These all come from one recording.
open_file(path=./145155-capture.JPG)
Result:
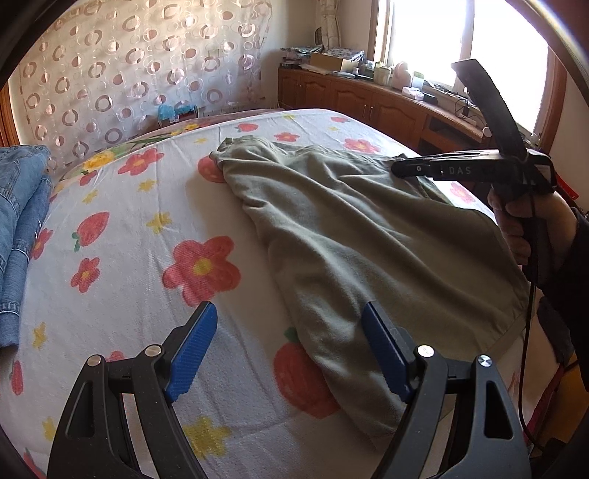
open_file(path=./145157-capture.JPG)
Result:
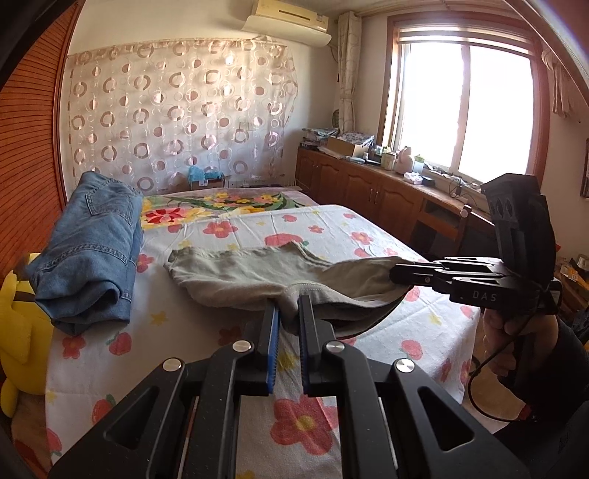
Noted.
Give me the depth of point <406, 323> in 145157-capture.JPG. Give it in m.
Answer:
Approx. 0.264 metres.
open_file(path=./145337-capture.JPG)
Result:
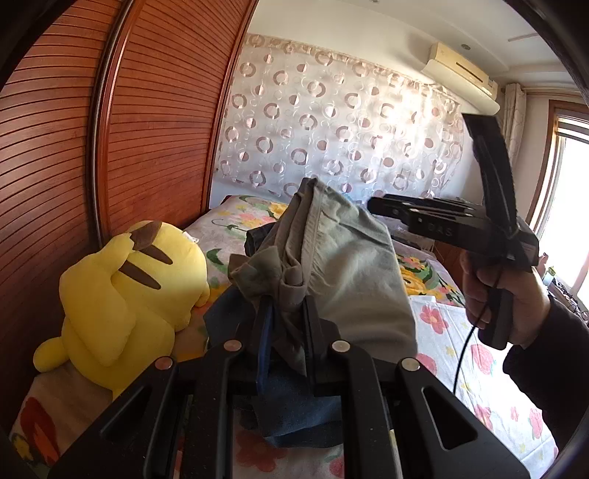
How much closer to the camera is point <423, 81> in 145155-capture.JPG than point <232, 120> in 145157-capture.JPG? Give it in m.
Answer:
0.718 metres.
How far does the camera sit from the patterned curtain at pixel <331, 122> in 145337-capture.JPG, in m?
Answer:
Approx. 1.584 metres.
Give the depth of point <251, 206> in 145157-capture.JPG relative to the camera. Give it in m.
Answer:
Approx. 1.222 metres.
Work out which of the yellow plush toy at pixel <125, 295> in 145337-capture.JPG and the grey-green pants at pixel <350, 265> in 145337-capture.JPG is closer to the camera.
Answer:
The grey-green pants.
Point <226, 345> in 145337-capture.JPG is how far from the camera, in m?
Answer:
Approx. 0.076 metres.
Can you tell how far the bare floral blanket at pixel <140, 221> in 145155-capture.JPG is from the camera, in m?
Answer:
Approx. 0.160 metres.
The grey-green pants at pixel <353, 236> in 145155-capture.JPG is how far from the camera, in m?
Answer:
Approx. 0.137 metres.
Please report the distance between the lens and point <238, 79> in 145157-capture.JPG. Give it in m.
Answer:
Approx. 1.519 metres.
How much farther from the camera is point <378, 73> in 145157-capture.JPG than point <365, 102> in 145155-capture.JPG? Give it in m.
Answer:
0.348 metres.
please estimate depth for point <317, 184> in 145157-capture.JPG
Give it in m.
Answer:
Approx. 1.995 metres.
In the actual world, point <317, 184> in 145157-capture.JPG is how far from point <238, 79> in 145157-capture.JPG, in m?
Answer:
Approx. 1.203 metres.
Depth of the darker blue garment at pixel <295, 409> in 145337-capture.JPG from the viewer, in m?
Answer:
Approx. 0.096 metres.
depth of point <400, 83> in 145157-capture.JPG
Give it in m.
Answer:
Approx. 1.415 metres.
